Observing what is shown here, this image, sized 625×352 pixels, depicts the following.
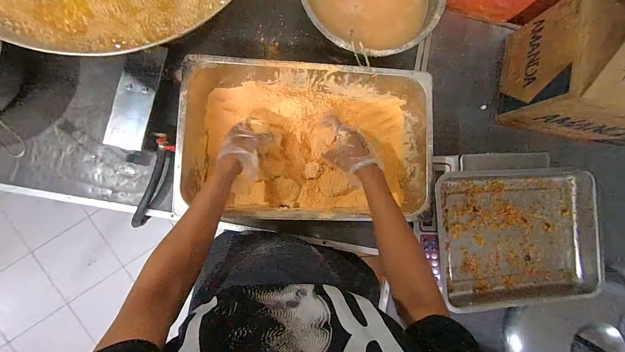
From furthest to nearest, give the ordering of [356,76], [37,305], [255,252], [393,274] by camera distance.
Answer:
[37,305] → [356,76] → [255,252] → [393,274]

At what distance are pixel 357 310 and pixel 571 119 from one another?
0.68 metres

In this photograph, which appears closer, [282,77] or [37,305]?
[282,77]

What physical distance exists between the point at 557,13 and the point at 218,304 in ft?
2.96

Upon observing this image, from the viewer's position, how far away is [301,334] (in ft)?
1.07

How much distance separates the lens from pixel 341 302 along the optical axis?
0.39 m

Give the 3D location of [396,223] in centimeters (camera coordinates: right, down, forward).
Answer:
(14.6, 8.3, 49.9)

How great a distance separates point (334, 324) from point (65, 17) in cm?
59.8

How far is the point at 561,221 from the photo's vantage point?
67.9cm

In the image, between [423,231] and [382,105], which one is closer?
[423,231]

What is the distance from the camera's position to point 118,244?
1448 millimetres

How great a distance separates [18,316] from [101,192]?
1.29m

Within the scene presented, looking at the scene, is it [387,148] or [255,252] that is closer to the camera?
[255,252]

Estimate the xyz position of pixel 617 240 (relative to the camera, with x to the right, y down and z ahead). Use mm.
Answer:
(954, 200, 898)

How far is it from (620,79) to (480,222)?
1.204 feet

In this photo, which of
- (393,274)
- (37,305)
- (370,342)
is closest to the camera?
(370,342)

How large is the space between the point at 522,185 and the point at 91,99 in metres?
1.06

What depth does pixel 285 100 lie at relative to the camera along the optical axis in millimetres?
666

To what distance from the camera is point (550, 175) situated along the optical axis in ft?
2.23

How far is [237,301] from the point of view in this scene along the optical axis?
1.184ft

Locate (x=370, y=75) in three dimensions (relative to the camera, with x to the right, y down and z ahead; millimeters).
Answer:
(128, -222, 631)

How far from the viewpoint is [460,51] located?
2.727ft

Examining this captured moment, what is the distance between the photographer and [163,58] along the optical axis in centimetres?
66.0
